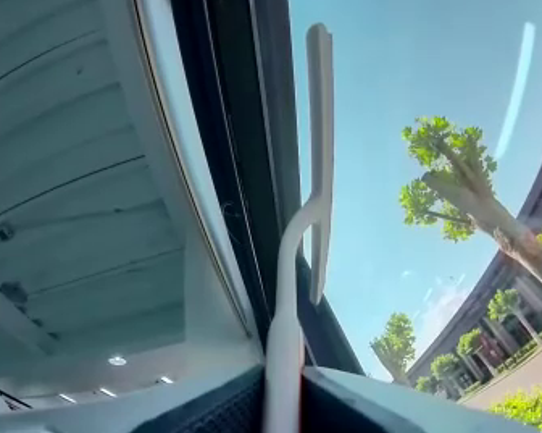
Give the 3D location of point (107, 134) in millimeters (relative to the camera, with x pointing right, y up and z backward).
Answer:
(-861, 447, -1162)

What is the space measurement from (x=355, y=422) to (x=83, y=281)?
2129 mm

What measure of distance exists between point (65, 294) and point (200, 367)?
1.752m

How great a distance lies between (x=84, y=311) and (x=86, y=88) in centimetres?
169.7

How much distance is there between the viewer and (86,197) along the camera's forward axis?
1.290 m

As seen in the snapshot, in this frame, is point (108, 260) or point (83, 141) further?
point (108, 260)

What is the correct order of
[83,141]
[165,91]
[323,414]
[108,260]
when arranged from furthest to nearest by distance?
[108,260], [83,141], [165,91], [323,414]

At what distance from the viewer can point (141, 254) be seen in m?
1.594

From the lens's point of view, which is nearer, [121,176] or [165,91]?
[165,91]

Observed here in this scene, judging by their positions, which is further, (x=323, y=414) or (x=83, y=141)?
(x=83, y=141)

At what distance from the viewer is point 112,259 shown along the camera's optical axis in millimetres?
1546

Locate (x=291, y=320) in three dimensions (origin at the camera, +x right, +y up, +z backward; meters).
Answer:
(0.009, -0.047, -0.104)

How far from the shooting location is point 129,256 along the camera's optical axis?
1572 millimetres

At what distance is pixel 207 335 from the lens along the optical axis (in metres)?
0.679

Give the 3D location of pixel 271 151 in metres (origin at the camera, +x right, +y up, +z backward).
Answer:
(0.001, 0.118, -0.439)

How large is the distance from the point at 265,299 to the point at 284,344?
0.470m

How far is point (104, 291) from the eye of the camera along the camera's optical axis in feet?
5.450

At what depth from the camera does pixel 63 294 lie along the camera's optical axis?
1567 millimetres

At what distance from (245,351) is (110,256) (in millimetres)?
1390

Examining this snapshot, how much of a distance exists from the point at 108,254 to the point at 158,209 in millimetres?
522

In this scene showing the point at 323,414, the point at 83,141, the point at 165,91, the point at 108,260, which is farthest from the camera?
the point at 108,260

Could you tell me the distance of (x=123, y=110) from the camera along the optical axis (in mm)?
1129

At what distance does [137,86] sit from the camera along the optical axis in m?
0.999
